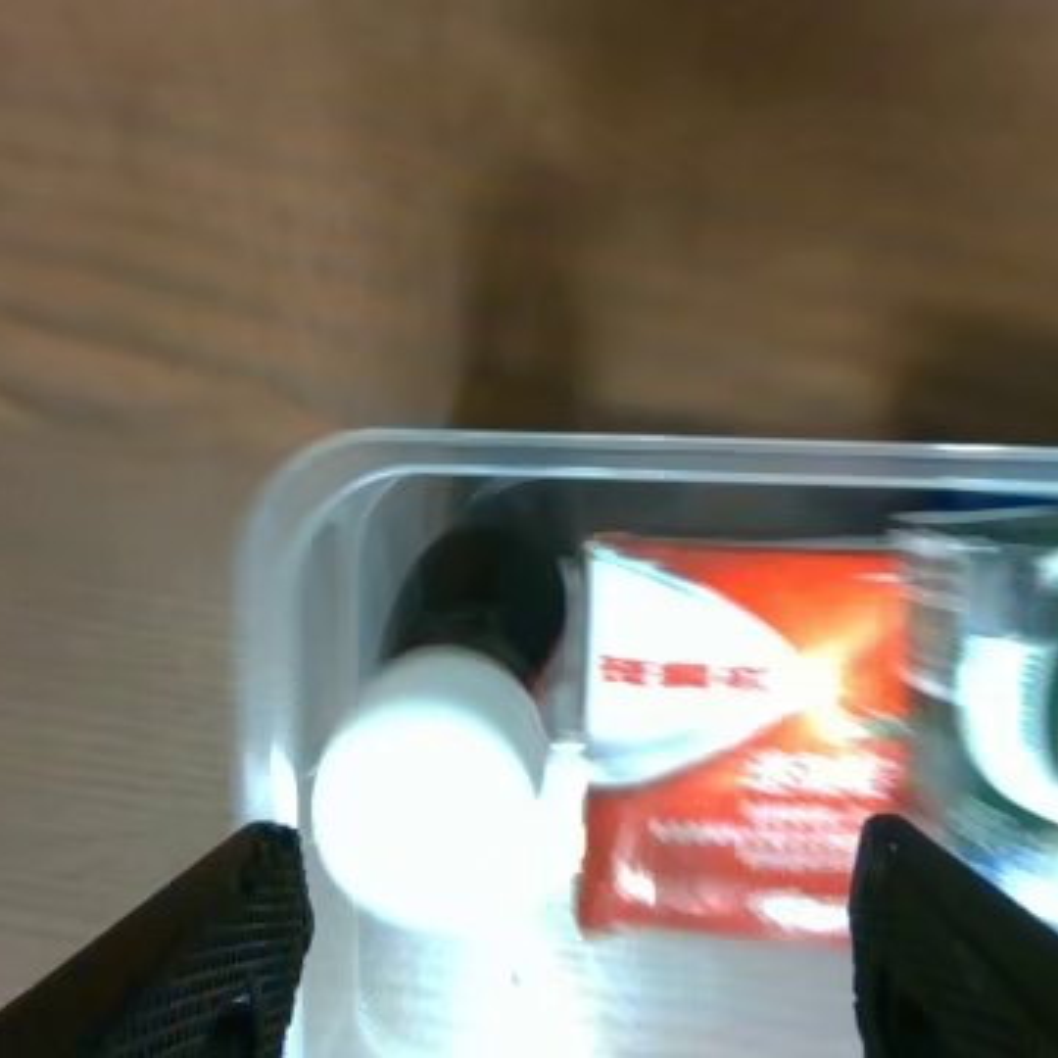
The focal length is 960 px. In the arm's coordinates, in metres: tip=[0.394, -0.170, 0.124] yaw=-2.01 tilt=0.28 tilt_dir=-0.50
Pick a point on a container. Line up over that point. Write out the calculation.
Container: at (542, 994)
Where the gripper would land: (543, 770)
Error right in the picture ≈ 0.002 m
Error up in the picture ≈ -0.117 m
Picture right, in the arm's axes = (cos(yaw), sin(yaw)) = (cos(-2.01), sin(-2.01)) = (-0.425, -0.905)
Picture up, in the arm's axes = (-sin(yaw), cos(yaw)) = (0.905, -0.425)
Move = error right · picture right + error up · picture up = 0.002 · (-0.425, -0.905) + (-0.117) · (0.905, -0.425) = (-0.107, 0.048) m
New position = tip + move = (0.394, -0.170) + (-0.107, 0.048) = (0.287, -0.122) m
Distance to move = √((-0.107)² + 0.048²) = 0.117 m
Lined up to begin with (within 0.02 m)? 0.117 ≥ 0.02, so no
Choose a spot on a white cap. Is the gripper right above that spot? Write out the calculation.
White cap: at (424, 783)
Where the gripper would land: (543, 770)
Error right in the picture ≈ -0.015 m
Error up in the picture ≈ -0.001 m
Picture right, in the arm's axes = (cos(yaw), sin(yaw)) = (cos(-2.01), sin(-2.01)) = (-0.425, -0.905)
Picture up, in the arm's axes = (-sin(yaw), cos(yaw)) = (0.905, -0.425)
Move = error right · picture right + error up · picture up = -0.015 · (-0.425, -0.905) + (-0.001) · (0.905, -0.425) = (0.005, 0.014) m
New position = tip + move = (0.394, -0.170) + (0.005, 0.014) = (0.399, -0.156) m
Distance to move = √(0.005² + 0.014²) = 0.015 m
Lined up (within 0.02 m)? 0.015 < 0.02, so yes
